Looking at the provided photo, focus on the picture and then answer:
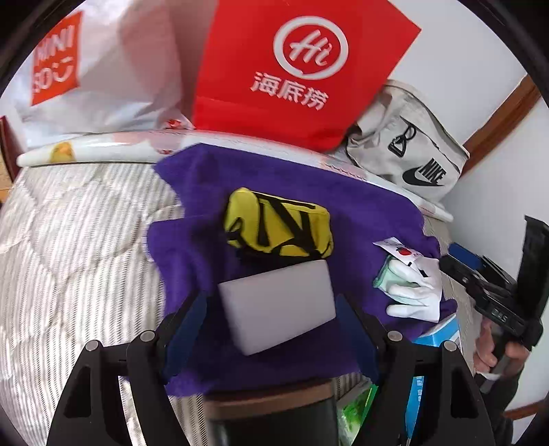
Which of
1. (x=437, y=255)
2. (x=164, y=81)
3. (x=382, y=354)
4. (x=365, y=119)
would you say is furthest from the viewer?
(x=365, y=119)

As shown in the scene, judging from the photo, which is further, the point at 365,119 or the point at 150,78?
the point at 365,119

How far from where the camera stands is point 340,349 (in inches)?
6.12

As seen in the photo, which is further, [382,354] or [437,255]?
[437,255]

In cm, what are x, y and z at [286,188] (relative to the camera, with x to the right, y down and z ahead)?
(1.8, -5.7, 23.3)

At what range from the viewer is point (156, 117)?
0.19 meters

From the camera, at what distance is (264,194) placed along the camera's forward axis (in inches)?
8.38

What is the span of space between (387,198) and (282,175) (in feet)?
0.59

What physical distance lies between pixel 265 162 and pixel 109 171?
181 mm

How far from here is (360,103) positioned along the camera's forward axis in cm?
23.0

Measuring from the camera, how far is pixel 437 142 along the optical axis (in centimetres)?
27.0

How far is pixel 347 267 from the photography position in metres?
0.22

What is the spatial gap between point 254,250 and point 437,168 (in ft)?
1.30

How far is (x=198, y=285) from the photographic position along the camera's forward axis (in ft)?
0.44

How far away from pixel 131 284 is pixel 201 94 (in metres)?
0.23

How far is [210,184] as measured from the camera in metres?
0.18

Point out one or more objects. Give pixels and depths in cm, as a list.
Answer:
- white sponge block (279, 305): 13.5 cm

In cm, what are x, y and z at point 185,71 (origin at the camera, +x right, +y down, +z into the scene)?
(-11.0, -21.4, 18.9)
